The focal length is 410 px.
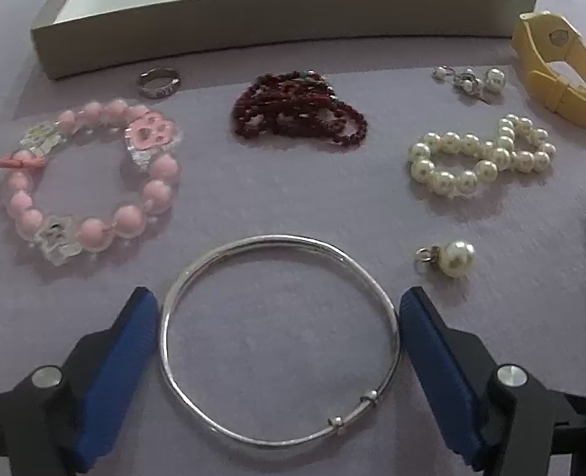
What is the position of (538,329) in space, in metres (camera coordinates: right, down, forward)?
(0.085, 0.034, 0.122)

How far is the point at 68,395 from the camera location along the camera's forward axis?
6.6 cm

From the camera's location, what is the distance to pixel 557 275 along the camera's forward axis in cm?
13.4

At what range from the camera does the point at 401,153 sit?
16.8cm

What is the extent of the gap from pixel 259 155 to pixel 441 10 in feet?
0.52

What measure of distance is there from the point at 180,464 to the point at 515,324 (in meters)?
0.11

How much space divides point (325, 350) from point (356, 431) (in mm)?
26

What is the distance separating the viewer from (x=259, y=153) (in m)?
0.17

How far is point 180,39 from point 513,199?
0.601 ft

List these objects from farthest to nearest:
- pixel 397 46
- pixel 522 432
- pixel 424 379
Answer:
pixel 397 46, pixel 424 379, pixel 522 432

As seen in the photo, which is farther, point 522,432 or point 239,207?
point 239,207

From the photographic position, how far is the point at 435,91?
196mm

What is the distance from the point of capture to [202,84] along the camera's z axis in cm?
19.2

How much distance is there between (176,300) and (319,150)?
3.31 inches

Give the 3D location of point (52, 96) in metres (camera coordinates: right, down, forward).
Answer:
(-0.131, -0.074, 0.187)

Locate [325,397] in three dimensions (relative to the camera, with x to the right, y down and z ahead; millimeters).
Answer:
(9, 46, 111)

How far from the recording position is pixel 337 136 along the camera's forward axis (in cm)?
16.7

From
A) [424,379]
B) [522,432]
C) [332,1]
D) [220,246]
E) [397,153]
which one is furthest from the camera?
[332,1]

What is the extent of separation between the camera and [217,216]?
0.15 metres

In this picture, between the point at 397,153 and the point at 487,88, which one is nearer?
the point at 397,153

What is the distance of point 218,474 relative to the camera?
0.320 ft

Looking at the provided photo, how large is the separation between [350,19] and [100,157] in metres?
0.15

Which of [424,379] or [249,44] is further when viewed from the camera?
[249,44]
